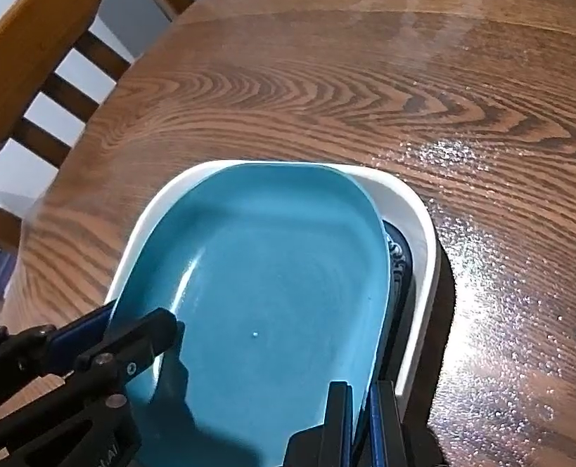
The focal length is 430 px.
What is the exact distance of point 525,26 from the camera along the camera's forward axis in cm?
20.1

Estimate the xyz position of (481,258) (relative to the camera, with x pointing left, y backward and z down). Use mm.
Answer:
(-73, -152, 9)

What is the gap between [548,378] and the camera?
12.1 centimetres

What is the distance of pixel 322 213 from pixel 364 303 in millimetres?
38

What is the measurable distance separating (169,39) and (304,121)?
22.1cm

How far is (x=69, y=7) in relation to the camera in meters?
0.391

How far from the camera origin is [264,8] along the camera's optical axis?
1.047 feet

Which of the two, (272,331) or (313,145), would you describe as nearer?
(272,331)

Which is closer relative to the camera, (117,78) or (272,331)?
(272,331)

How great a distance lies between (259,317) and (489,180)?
0.109m

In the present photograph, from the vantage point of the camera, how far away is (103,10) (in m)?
1.183

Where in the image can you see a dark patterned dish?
(404,256)

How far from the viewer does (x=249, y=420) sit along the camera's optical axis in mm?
144

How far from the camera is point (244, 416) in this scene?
14.6cm

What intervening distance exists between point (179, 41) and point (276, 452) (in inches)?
13.51

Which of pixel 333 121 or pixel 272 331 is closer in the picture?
pixel 272 331

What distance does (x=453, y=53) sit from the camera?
211mm

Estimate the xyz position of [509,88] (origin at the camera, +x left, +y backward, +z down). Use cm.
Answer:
(-10.5, -18.4, -7.5)
